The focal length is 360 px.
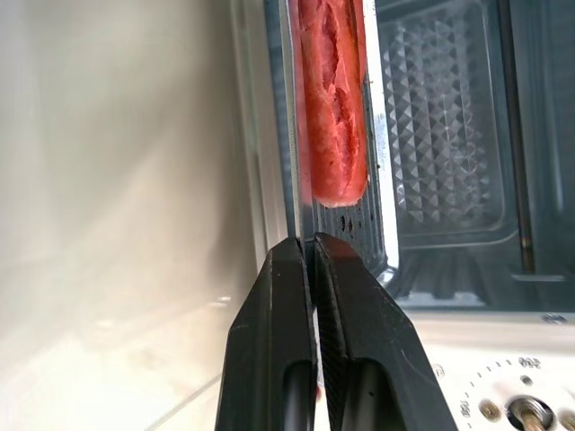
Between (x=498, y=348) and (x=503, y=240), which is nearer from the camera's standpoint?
(x=498, y=348)

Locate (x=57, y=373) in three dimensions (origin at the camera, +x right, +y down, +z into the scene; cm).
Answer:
(-8.0, 5.6, 12.4)

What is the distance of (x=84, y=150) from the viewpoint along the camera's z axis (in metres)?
0.149

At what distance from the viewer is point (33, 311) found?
0.398 feet

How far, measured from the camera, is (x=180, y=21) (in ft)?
0.700

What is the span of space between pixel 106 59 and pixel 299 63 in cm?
11.3

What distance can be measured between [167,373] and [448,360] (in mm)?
135

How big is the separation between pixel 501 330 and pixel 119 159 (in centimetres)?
19.2

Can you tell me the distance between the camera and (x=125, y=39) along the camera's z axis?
0.586 ft

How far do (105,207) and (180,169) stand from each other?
0.055m

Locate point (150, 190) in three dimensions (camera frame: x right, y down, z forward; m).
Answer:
(-0.067, -0.012, 0.179)

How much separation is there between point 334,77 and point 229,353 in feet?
0.256

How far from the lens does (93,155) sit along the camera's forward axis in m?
0.153

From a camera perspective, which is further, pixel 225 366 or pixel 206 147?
pixel 206 147

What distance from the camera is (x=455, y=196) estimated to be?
1.089ft

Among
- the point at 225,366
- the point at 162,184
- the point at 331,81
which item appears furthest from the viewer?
the point at 162,184

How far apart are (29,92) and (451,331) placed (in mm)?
207

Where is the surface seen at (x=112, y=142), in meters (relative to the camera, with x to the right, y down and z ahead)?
(-0.079, -0.034, 0.163)

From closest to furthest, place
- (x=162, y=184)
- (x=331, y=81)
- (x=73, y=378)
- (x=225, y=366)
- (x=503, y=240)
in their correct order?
(x=225, y=366) → (x=331, y=81) → (x=73, y=378) → (x=162, y=184) → (x=503, y=240)

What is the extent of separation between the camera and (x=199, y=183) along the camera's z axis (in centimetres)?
21.2

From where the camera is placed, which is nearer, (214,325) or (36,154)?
(36,154)

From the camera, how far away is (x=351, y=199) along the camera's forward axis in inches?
3.95

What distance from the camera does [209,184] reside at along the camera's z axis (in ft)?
0.717
